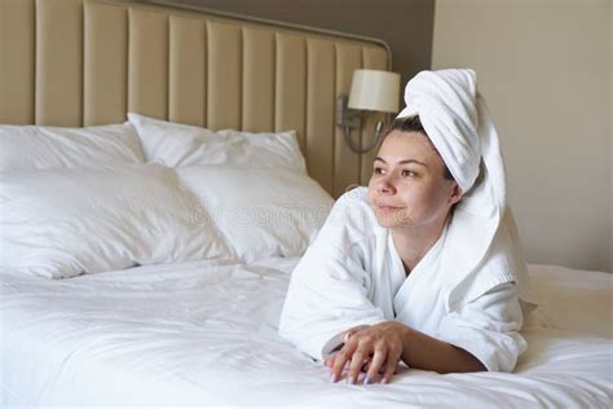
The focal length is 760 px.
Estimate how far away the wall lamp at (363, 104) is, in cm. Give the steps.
Edge pixels: (395, 72), (352, 151)
Real size ≈ 42.0 cm
Apparent size = √((395 - 352)² + (151 - 72)²) = 90 px
Depth = focal length × real size / apparent size = 760 × 42.0 / 90 = 354.7 cm
